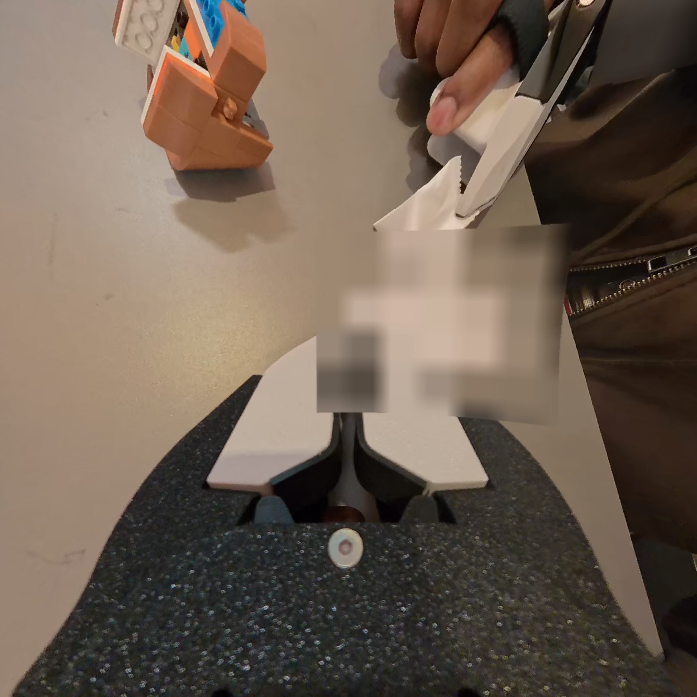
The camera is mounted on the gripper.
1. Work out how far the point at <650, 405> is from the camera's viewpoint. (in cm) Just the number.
18
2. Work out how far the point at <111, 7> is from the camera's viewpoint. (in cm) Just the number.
16
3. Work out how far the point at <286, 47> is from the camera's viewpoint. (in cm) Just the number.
19
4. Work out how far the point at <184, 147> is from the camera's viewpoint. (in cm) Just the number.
13
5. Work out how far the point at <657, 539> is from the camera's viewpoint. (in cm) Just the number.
18
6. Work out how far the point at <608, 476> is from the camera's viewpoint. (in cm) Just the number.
18
